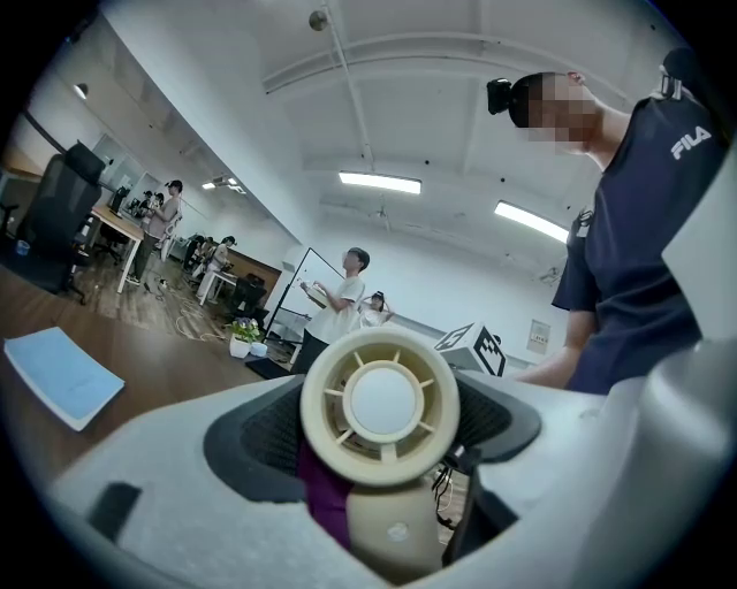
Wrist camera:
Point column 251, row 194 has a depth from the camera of 7.4 ft.
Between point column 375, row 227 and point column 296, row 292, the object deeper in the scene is point column 375, row 227.
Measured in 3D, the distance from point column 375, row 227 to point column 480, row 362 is 12.4 ft.
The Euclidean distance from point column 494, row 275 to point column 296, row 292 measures 11.2 ft.
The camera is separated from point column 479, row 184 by 6.5 ft.
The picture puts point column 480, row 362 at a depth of 0.5 ft.
